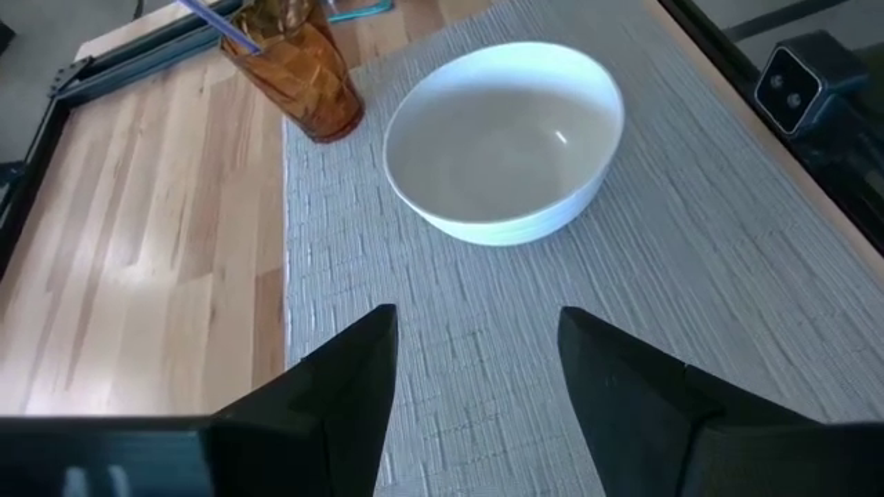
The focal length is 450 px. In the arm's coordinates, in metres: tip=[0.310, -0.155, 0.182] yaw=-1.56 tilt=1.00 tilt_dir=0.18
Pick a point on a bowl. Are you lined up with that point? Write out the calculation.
Bowl: pixel (504, 138)
Where the gripper would land, going straight down: (547, 467)
Offset right in the picture ≈ 0.000 m
Offset up in the picture ≈ 0.235 m
Picture right, in the arm's axes = (cos(yaw), sin(yaw)) = (cos(-1.56), sin(-1.56)) = (0.011, -1.000)
Picture up, in the arm's axes = (-sin(yaw), cos(yaw)) = (1.000, 0.011)
Move = offset right × picture right + offset up × picture up = 0.000 × (0.011, -1.000) + 0.235 × (1.000, 0.011) = (0.235, 0.003) m
Target = tip + move = (0.310, -0.155) + (0.235, 0.003) = (0.545, -0.152) m
Distance to move = √(0.235² + 0.003²) = 0.235 m
Lined up (within 0.02 m)? 0.235 ≥ 0.02, so no
